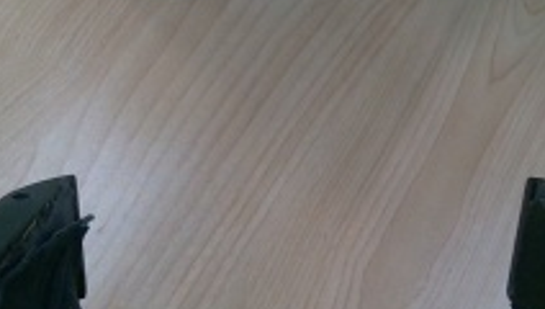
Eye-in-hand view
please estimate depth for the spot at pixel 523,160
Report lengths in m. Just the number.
0.236
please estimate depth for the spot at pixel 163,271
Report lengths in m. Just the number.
0.184
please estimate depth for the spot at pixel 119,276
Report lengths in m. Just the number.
0.180
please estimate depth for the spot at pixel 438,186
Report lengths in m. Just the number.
0.222
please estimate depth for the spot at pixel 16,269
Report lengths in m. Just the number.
0.069
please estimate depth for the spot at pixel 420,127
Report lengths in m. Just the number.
0.231
